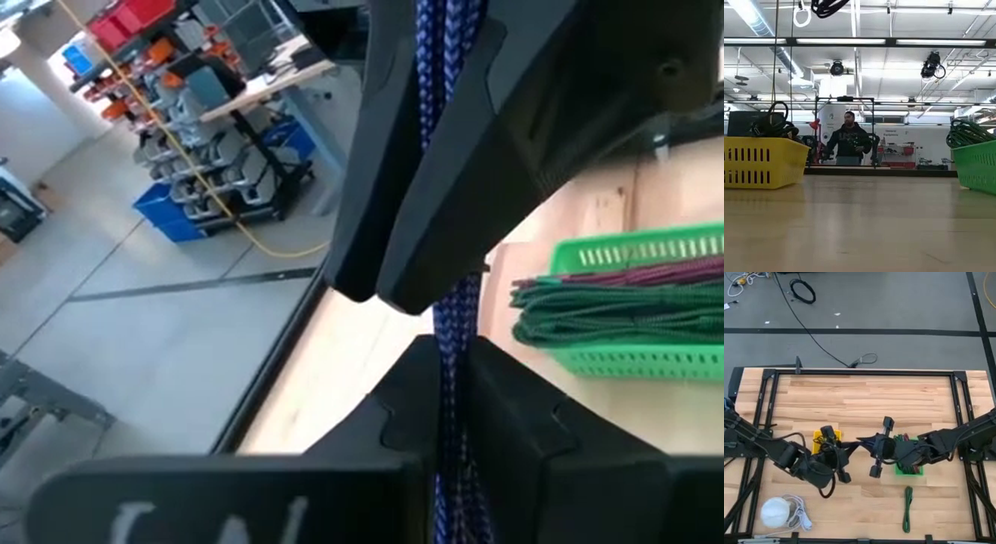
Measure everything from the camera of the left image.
- the green basket at 647,302 depth value (metres): 0.32
- lens-to-spot at 182,301 distance (metres): 3.19
- distance the green basket at 647,302 to the spot at 167,50 (metres): 2.93
- distance from the spot at 170,373 to the spot at 198,137 (metres): 1.34
